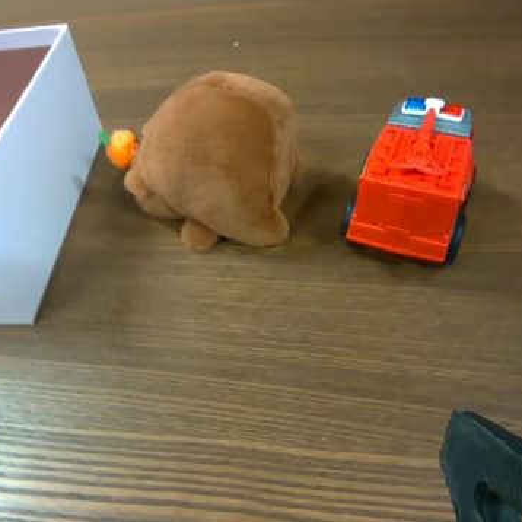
fingers-to-brown plush located at (212, 174) vertical offset, tool frame (metres; use signs: + is down): -0.006
